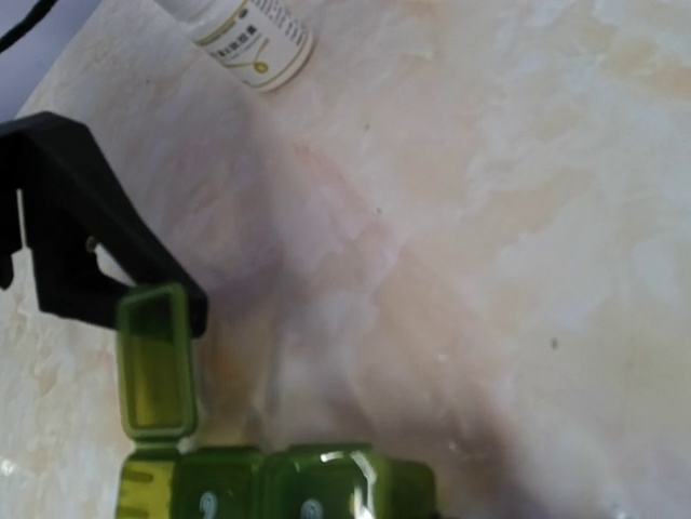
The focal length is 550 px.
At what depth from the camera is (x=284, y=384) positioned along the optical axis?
0.475 feet

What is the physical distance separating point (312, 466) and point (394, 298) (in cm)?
5.0

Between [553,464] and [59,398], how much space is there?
0.660ft

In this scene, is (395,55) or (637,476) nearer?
(637,476)

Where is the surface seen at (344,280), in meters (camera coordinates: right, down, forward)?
(0.001, 0.005, 0.147)

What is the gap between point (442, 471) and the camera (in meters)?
0.109

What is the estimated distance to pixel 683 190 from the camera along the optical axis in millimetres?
101

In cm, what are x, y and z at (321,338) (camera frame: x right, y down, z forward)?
(-0.5, 2.1, 14.4)

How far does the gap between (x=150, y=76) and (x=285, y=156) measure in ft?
0.526

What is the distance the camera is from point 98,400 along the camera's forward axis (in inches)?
7.76

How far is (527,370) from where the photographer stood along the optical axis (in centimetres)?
10.7

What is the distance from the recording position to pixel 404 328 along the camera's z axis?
12.9cm

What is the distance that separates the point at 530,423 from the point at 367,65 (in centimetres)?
12.7

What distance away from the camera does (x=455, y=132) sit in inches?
5.68

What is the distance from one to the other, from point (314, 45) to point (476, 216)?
111 millimetres

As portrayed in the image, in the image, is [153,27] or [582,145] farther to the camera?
[153,27]

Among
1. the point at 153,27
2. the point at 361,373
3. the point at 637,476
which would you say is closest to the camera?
the point at 637,476

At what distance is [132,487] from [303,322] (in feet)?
0.205

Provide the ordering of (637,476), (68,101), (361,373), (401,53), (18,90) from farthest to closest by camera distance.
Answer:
(18,90), (68,101), (401,53), (361,373), (637,476)

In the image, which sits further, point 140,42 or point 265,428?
point 140,42

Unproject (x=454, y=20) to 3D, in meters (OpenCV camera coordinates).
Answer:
(0.036, -0.075, 0.163)

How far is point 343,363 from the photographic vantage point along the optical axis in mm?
136

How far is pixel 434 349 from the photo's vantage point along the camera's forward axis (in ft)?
0.401
